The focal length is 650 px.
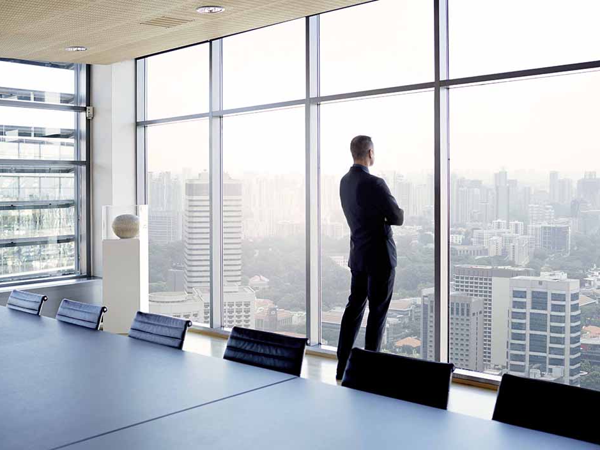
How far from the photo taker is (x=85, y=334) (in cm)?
358

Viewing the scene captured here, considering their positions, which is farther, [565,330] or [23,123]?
[23,123]

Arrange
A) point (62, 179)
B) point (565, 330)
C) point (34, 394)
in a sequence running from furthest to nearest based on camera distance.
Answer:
point (62, 179), point (565, 330), point (34, 394)

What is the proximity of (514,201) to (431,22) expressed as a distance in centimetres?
156

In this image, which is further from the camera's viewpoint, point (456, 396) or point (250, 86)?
point (250, 86)

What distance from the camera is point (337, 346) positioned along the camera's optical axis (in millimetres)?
5520

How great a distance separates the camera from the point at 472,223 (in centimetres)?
507

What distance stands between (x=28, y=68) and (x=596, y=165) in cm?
624

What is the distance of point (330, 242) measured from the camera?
239 inches

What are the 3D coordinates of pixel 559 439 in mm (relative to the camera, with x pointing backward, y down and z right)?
(-1996, 653, 790)

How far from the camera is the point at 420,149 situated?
17.6 feet

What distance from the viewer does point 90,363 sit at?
2941mm

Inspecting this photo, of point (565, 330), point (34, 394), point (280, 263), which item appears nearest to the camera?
point (34, 394)

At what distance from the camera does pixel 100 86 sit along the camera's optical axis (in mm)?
7908

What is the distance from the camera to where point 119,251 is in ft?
22.5

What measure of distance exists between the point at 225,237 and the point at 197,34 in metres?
2.38

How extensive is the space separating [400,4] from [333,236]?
6.87 ft

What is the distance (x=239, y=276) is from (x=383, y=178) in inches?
82.3

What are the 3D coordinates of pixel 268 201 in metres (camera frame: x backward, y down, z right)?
(-6.60, -0.24, -0.32)

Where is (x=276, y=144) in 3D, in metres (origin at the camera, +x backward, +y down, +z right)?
(-6.48, -0.79, -0.23)

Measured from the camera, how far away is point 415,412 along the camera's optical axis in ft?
7.37

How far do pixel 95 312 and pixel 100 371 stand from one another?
113 cm
